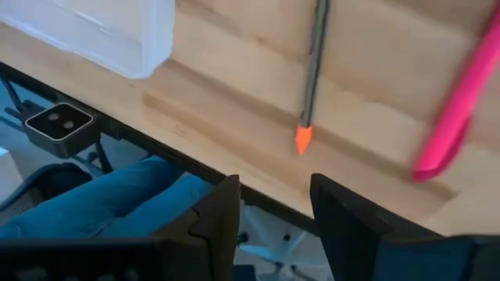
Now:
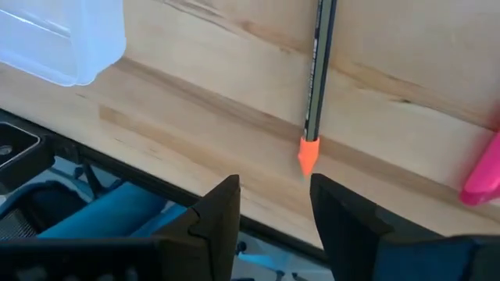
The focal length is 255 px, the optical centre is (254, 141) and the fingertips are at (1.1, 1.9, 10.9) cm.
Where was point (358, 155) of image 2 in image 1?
[339, 140]
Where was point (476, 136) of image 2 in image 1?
[423, 129]
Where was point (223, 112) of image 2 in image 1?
[239, 103]
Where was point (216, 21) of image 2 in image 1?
[240, 36]
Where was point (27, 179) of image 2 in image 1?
[81, 149]
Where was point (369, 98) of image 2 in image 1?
[349, 98]
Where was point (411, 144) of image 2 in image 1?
[378, 133]
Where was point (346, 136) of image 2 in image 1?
[331, 125]
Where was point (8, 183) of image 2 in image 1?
[69, 151]
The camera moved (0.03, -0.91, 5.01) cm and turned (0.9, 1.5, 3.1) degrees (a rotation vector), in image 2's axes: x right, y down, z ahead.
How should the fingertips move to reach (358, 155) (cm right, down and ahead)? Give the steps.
Same point in image 1: (339, 140)
Lens distortion: small
Corrected for the turn = (339, 140) rotated by (-0.9, -1.5, -3.1) degrees = (332, 140)
Shift in x = 332 - 358 = -26 px
Pixels from centre = 332 - 254 = 78 px
Depth = (focal length * move right - pixels from centre * move ahead) / shift = (255 * 0.03 - 78 * 5.01) / (-26) = (7.65 - 390.78) / (-26) = -383.13 / (-26) = 14.7 cm
Right of the camera = (x - centre x) * depth / focal length = (358 - 254) * 14.7 / 255 = 6.0 cm
Down from the camera = (y - centre y) * depth / focal length = (155 - 141) * 14.7 / 255 = 0.8 cm
Offset = (right, down, depth) - fingertips = (6.0, 0.8, 14.7) - (1.1, 1.9, 10.9) = (4.9, -1.1, 3.8) cm
Between the fingers? no
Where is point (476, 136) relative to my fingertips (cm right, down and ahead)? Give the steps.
Same point in image 1: (423, 129)
Lens distortion: small
Corrected for the turn = (423, 129) rotated by (-0.9, -1.5, -3.1) degrees = (413, 124)
Shift in x = 413 - 476 = -63 px
Pixels from centre = 413 - 254 = 159 px
Depth = (focal length * move right - pixels from centre * move ahead) / shift = (255 * 0.03 - 159 * 5.01) / (-63) = (7.65 - 796.59) / (-63) = -788.94 / (-63) = 12.5 cm
Right of the camera = (x - centre x) * depth / focal length = (476 - 254) * 12.5 / 255 = 10.9 cm
Down from the camera = (y - centre y) * depth / focal length = (136 - 141) * 12.5 / 255 = -0.2 cm
Offset = (right, down, depth) - fingertips = (10.9, -0.2, 12.5) - (1.1, 1.9, 10.9) = (9.8, -2.1, 1.6) cm
Between the fingers? no
